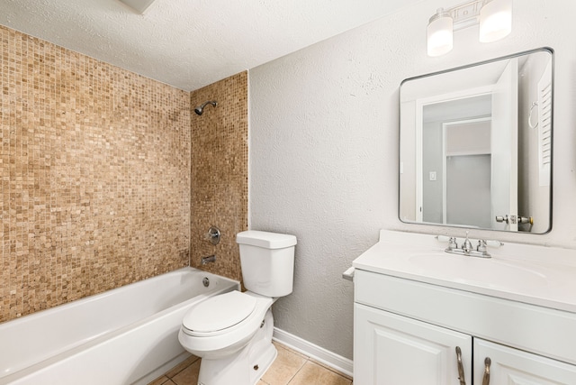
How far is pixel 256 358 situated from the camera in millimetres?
1508

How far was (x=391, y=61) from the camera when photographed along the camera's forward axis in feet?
4.41

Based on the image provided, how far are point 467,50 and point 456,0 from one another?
249 mm

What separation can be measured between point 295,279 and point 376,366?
2.64 feet

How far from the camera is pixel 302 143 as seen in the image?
5.50ft

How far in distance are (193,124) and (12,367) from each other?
6.60ft

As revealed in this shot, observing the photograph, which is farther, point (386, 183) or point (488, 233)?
point (386, 183)

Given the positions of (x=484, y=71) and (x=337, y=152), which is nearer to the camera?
(x=484, y=71)

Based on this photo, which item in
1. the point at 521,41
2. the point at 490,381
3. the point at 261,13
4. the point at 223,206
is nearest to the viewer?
the point at 490,381

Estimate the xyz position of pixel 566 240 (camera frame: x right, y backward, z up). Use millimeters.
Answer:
(1143, -983, -196)

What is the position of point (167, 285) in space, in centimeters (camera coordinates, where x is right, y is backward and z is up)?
(-105, -209, -81)

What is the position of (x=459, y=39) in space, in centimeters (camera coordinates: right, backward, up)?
(84, -117, 75)

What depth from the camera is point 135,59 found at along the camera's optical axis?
1756mm

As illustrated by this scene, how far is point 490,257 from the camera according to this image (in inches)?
41.9

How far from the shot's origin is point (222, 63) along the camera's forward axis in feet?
6.04

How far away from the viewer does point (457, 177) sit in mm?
1195

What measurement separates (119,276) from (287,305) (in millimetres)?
1334

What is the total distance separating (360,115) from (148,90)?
5.87 feet

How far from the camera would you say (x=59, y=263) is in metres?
1.59

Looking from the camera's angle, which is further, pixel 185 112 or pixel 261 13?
pixel 185 112

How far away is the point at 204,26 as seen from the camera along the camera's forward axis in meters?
1.43

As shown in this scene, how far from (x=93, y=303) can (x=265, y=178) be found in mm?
1488

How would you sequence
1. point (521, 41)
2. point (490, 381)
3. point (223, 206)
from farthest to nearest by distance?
point (223, 206) > point (521, 41) > point (490, 381)
